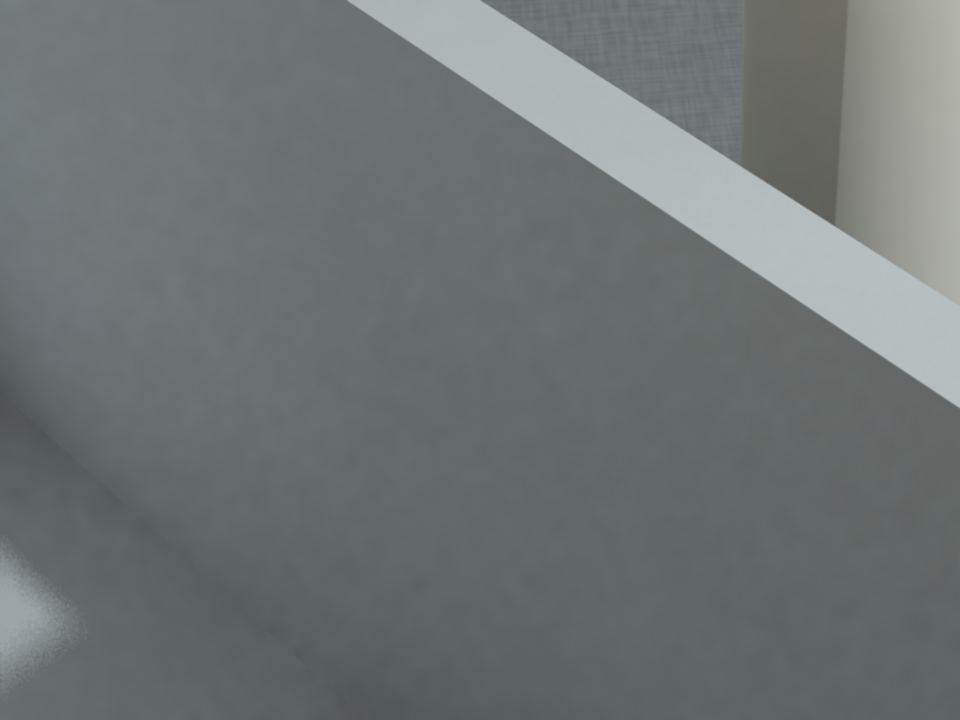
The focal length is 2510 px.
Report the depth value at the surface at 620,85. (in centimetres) 180.9
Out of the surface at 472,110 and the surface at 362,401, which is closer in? surface at 472,110
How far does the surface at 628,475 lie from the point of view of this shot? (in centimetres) 39.6
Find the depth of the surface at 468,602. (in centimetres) 47.3
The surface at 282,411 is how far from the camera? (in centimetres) 49.2
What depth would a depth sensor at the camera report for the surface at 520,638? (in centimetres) 46.4
